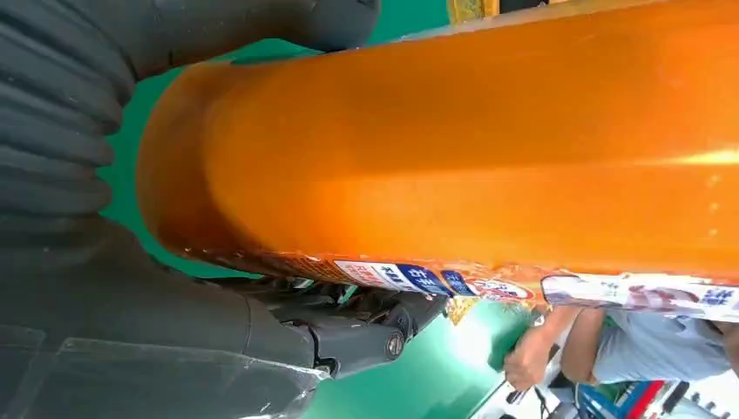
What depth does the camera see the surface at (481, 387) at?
655 millimetres
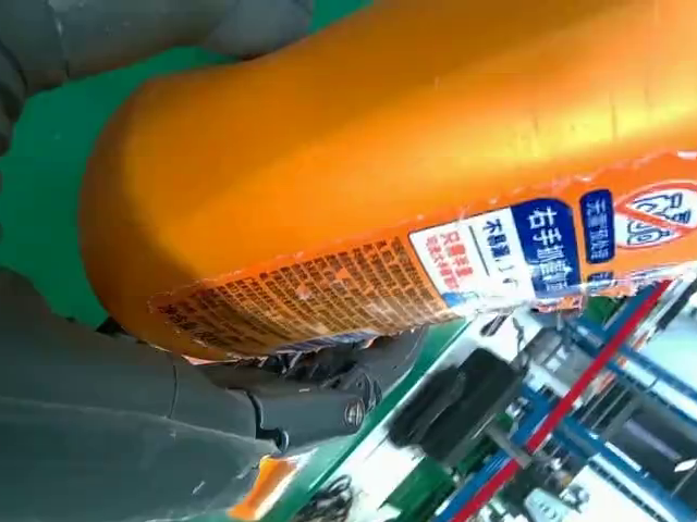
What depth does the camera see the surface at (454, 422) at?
923 millimetres
